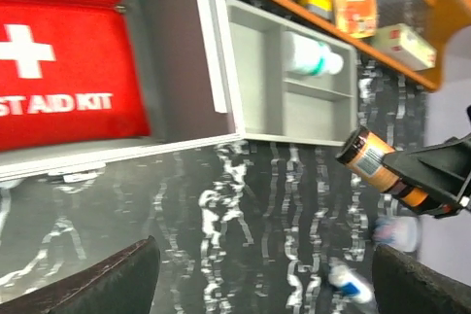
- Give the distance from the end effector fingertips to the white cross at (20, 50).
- 9.4in, roughly.
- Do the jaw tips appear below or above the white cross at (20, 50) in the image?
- The jaw tips appear below the white cross at (20, 50) in the image.
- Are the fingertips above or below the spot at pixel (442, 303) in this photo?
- The fingertips appear above the spot at pixel (442, 303) in the photo.
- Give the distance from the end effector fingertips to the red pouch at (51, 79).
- 9.0in, roughly.
